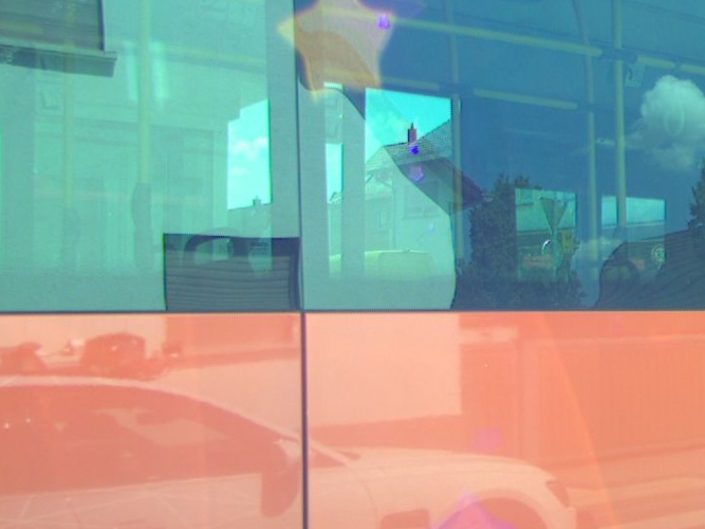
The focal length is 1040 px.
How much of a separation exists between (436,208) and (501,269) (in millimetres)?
207

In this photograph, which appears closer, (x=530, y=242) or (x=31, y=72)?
(x=31, y=72)

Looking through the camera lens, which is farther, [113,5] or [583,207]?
[583,207]

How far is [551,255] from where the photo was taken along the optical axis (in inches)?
96.4

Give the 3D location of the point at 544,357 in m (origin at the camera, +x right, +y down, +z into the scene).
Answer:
(0.45, 0.21, 2.40)

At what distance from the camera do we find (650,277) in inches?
101

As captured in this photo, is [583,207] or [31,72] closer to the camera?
[31,72]

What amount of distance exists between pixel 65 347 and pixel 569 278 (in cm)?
119

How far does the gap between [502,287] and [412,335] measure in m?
0.25

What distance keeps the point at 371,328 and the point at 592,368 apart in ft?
2.05

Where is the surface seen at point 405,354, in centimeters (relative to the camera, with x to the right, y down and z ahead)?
(12, 18, 221)

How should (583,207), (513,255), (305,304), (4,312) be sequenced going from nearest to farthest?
(4,312) → (305,304) → (513,255) → (583,207)

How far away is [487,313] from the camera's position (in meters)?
2.34

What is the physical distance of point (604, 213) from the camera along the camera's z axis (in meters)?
2.54

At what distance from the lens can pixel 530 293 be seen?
7.80 ft

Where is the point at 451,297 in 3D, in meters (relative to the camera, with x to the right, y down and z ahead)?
(0.22, 0.07, 2.32)

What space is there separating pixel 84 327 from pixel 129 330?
9 cm

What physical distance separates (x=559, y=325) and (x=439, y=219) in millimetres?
402

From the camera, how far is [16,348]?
5.80 feet

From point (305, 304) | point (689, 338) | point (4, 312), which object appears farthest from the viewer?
point (689, 338)

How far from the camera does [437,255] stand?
7.20ft

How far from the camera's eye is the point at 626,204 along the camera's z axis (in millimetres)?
2475

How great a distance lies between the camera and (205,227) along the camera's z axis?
203 centimetres
